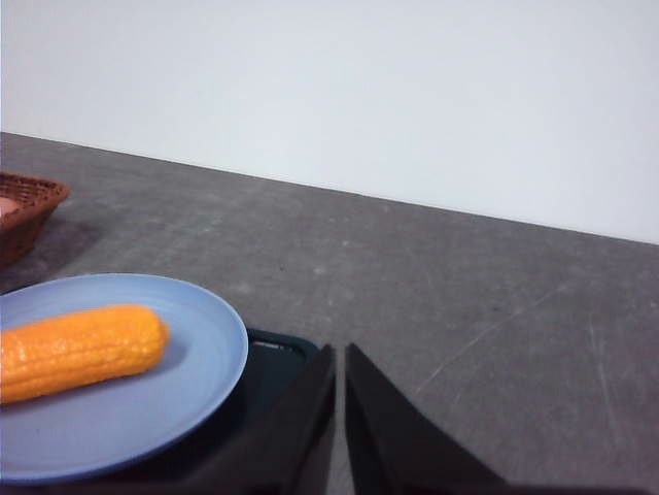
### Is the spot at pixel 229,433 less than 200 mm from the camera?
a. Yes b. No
b

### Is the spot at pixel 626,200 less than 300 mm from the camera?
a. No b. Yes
a

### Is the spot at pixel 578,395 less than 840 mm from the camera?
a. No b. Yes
b

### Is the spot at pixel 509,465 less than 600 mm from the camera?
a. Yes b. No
a

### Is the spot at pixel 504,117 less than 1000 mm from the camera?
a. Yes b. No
a

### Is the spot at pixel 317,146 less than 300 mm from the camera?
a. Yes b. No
b

